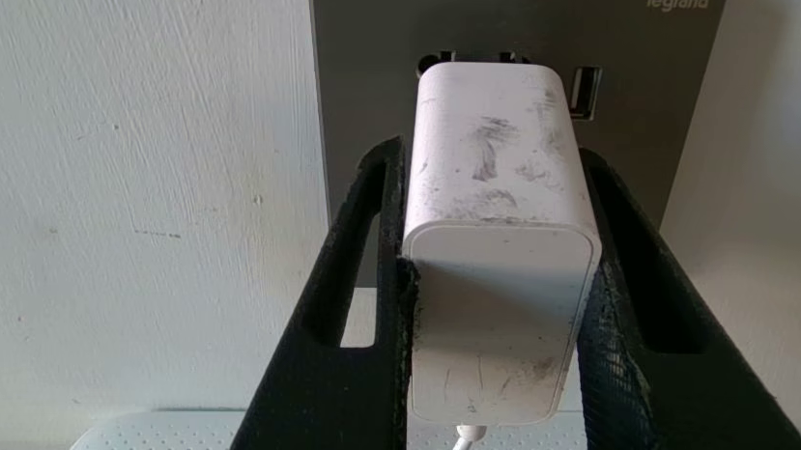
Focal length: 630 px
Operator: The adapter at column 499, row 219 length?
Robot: ~3 in
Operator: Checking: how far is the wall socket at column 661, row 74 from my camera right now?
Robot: ~6 in
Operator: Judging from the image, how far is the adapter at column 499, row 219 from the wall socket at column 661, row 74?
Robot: ~3 in
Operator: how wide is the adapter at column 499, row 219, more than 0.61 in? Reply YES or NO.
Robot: YES
